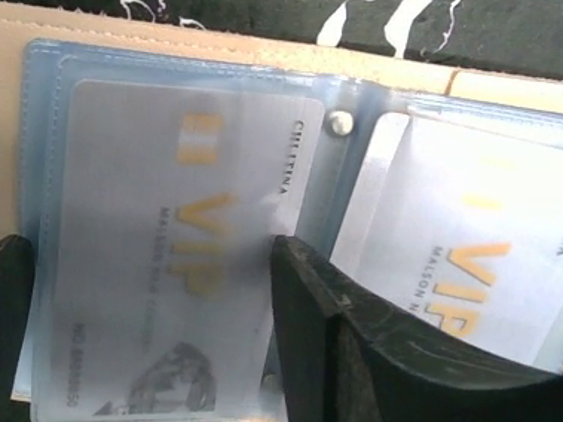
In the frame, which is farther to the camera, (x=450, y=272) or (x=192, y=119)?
(x=450, y=272)

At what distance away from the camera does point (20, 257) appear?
0.411ft

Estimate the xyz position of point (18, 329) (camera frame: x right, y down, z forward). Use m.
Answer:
(-0.052, 0.024, 0.123)

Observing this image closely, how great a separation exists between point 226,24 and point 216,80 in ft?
0.043

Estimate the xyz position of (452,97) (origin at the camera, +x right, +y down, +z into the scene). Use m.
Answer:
(0.036, -0.025, 0.144)

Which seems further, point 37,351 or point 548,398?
point 37,351

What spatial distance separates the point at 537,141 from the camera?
0.142m

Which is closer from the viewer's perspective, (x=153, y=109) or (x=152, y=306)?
(x=153, y=109)

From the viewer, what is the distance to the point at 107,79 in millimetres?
127

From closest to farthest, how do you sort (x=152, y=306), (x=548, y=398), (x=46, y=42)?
1. (x=548, y=398)
2. (x=46, y=42)
3. (x=152, y=306)

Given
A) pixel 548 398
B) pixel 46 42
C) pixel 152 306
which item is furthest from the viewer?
pixel 152 306

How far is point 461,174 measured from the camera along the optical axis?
0.142m

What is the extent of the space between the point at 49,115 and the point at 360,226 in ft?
0.235

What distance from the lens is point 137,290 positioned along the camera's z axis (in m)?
0.149

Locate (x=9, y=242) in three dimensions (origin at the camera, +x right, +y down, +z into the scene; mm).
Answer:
(-57, 7, 128)

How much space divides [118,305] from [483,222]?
0.276 ft

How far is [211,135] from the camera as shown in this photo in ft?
0.442

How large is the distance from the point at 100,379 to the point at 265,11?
0.097 metres

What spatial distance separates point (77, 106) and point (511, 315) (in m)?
0.109

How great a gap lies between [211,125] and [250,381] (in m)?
0.069

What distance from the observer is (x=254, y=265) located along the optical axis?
0.494 feet

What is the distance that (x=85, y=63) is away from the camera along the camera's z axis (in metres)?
0.127

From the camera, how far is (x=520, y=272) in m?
0.155
